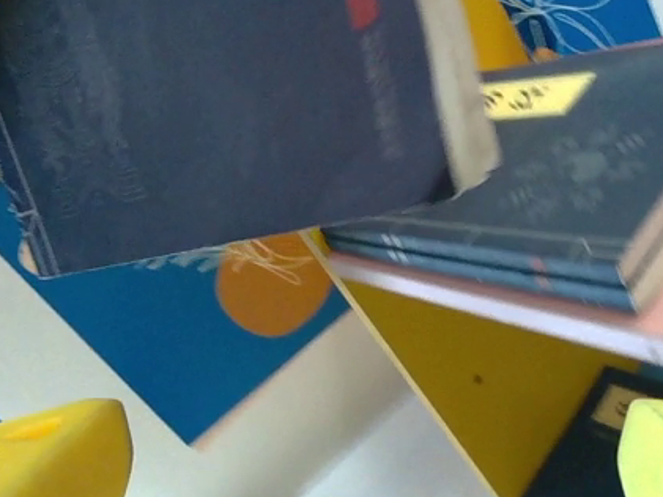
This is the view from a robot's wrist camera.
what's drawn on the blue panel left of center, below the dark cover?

There's a round orange spot on the blue panel.

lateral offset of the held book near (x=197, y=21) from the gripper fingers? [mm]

36mm to the left.

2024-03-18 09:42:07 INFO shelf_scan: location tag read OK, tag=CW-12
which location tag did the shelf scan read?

The shelf scan read tag CW-12.

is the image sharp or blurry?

Somewhat blurry and grainy.

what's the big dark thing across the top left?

It's a dark navy book.

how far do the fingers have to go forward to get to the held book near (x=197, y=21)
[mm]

59mm.

